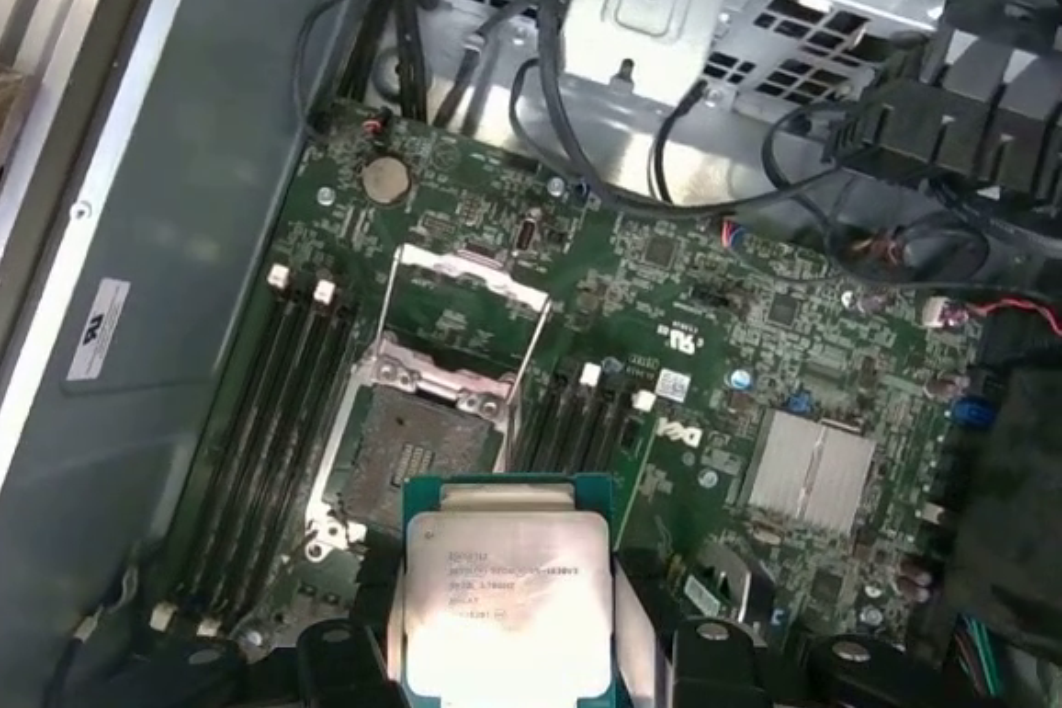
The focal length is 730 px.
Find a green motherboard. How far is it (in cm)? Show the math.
Pixel: (757, 414)
Edge pixels: (232, 351), (895, 569)
Span in pixels = √((895 − 232)² + (569 − 351)²) = 698 px
True span ≈ 29.7 cm
Depth = focal length × true span ÷ span in pixels = 730 × 29.7 ÷ 698 = 31.1 cm
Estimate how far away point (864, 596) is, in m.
0.304
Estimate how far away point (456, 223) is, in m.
0.319
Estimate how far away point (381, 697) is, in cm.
9.3
